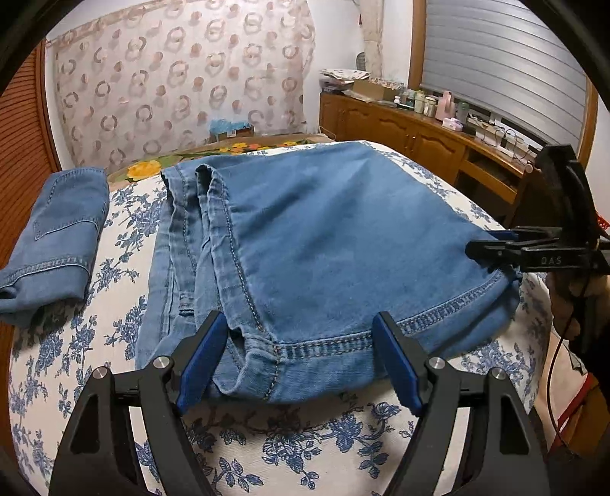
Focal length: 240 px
Depth estimate for point (291, 321), please.

11.5 centimetres

Distance from camera: which is greater, point (485, 205) or point (373, 90)?

point (373, 90)

Camera-to-point (166, 343) range?

10.6 centimetres

For this image, is the camera closer to point (368, 435) or not, when compared with point (379, 130)? Yes or no?

yes

So how far is point (291, 321) from point (406, 140)?

153.6 centimetres

